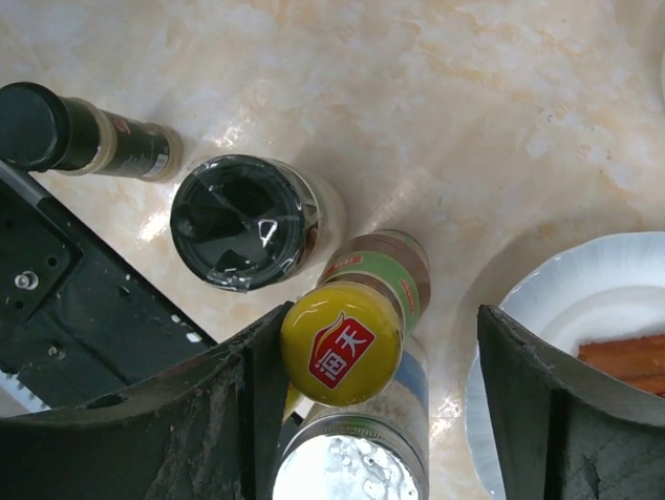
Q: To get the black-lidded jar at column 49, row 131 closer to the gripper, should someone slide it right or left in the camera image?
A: Right
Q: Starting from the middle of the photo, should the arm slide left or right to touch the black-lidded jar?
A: Left
